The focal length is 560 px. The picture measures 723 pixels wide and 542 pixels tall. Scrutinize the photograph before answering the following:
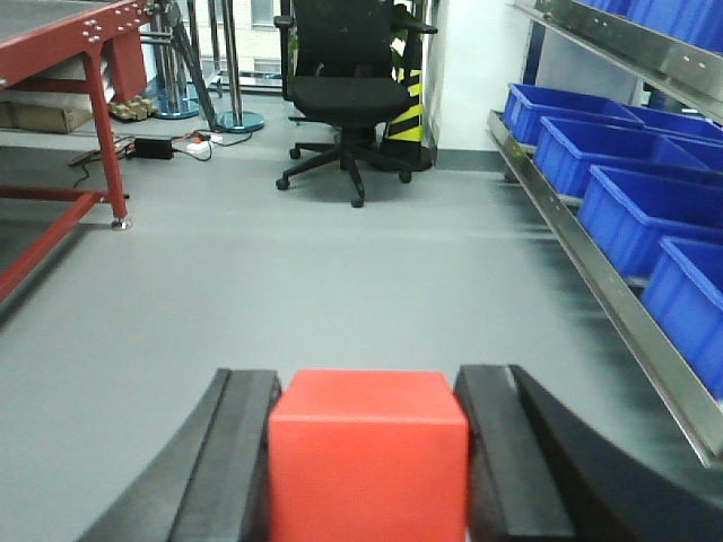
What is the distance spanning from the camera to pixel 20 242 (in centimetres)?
206.1

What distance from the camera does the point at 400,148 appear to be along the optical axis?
112.84 inches

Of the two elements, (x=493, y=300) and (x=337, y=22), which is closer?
(x=493, y=300)

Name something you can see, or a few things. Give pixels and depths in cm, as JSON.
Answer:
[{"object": "steel shelf", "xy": [588, 271], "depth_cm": 149.6}, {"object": "magnetic block", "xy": [369, 452], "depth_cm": 9.1}]

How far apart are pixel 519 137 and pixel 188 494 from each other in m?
2.323

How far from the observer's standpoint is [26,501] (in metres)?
1.190

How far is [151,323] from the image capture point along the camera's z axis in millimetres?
1716

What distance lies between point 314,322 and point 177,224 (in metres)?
0.850

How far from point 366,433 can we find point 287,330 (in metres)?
1.648

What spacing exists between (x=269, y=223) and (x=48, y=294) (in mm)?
833

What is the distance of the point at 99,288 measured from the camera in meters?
1.862

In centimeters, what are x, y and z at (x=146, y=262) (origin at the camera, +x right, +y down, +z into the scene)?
(-77.5, 4.1, 201.4)

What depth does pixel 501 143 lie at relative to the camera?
2436 millimetres

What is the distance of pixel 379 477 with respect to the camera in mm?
91

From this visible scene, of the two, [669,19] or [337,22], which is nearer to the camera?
[669,19]

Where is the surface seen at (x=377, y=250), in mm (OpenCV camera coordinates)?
(60, -4, 2145)

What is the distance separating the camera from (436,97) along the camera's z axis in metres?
2.790

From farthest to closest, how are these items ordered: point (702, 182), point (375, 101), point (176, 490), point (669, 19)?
point (375, 101) > point (702, 182) > point (669, 19) > point (176, 490)
